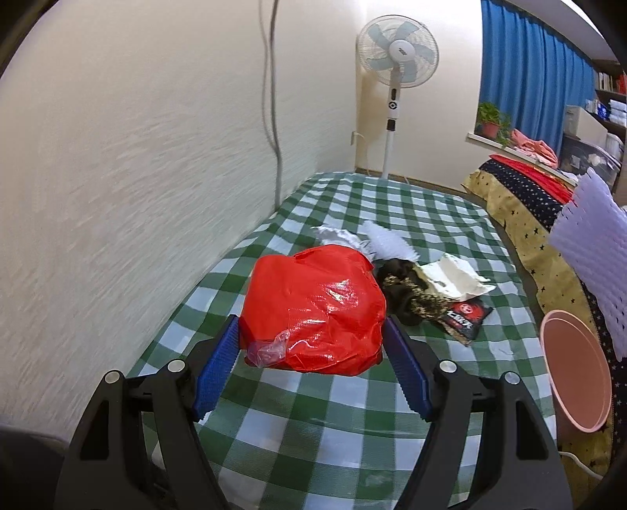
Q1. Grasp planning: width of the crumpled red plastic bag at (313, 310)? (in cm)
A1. Something like 6.9 cm.

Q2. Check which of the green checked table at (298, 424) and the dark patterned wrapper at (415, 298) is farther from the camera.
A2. The dark patterned wrapper is further away.

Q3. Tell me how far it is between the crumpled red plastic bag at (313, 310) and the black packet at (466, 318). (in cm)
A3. roughly 24.7 cm

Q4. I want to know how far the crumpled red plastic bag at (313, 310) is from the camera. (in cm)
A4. Close to 10.2 cm.

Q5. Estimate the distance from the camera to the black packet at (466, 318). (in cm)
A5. Somewhere near 25.1 cm.

